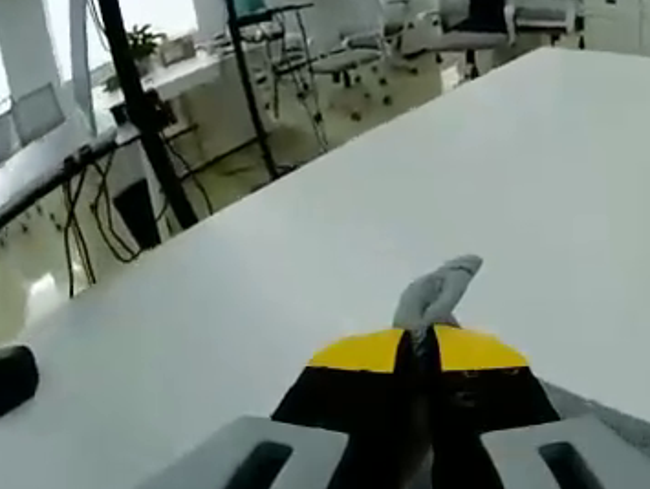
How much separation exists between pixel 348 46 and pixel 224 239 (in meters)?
2.805

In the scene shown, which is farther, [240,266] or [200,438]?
[240,266]

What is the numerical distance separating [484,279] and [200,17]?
4483 millimetres

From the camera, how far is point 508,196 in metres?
0.313

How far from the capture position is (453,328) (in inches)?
4.41

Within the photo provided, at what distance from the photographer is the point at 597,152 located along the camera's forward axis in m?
0.317

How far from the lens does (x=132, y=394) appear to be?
248mm

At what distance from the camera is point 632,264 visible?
0.207 m

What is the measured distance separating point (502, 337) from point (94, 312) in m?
0.357

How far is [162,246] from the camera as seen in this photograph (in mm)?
402

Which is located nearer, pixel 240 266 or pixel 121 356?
pixel 121 356

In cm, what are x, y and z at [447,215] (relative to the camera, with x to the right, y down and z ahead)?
(10.4, -2.4, 31.9)

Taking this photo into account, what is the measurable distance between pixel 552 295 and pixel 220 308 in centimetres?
24.3

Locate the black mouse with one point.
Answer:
[4,378]

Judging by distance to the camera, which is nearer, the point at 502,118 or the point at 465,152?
the point at 465,152

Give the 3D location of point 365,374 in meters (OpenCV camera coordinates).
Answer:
(0.009, 0.033, 0.095)

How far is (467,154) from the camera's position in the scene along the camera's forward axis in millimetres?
389

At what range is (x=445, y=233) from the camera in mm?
302
